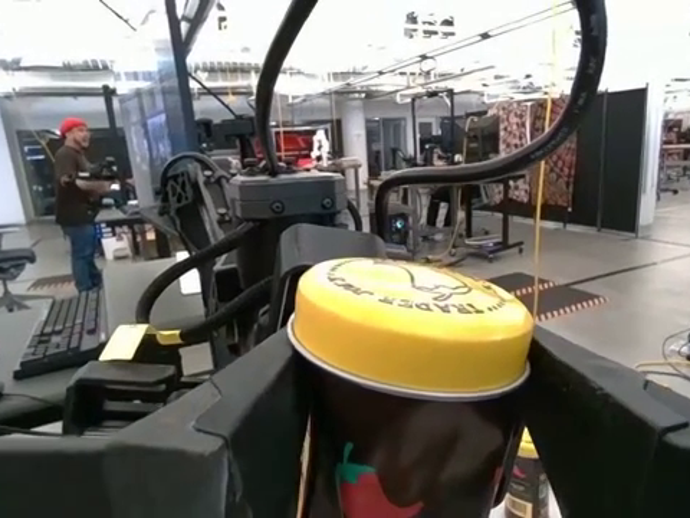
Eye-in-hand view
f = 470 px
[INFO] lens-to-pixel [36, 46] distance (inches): 178.6
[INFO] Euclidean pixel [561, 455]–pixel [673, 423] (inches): 1.1
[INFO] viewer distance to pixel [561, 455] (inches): 3.3
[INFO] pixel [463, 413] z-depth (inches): 3.2
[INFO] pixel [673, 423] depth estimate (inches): 2.3
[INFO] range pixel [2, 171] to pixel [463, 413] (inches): 228.1
